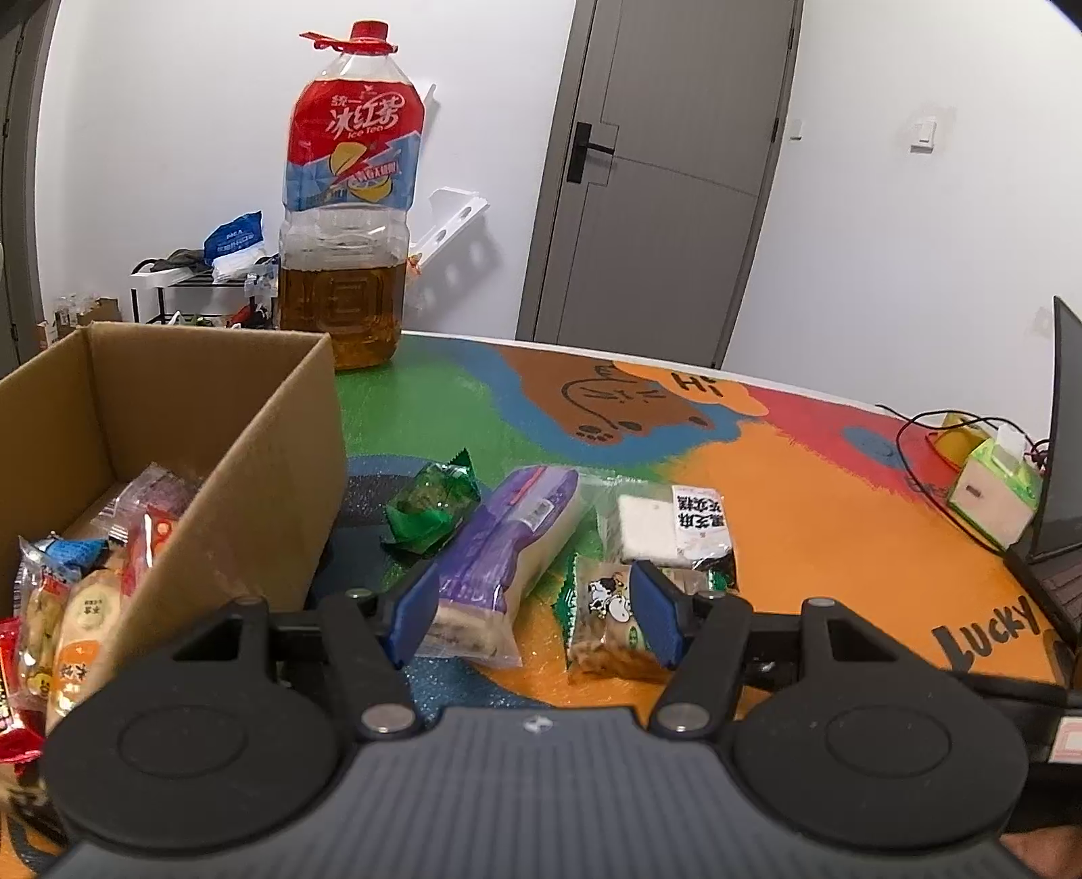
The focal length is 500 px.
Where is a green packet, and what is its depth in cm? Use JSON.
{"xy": [429, 506], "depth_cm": 21.9}
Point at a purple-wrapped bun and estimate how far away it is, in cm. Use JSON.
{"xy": [500, 560], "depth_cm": 19.4}
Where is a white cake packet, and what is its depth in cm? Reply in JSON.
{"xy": [669, 523], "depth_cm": 24.7}
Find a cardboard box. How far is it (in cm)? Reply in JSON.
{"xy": [271, 473], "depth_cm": 13.8}
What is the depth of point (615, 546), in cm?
23.8
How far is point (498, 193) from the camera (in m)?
1.617
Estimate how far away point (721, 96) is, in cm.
142.4
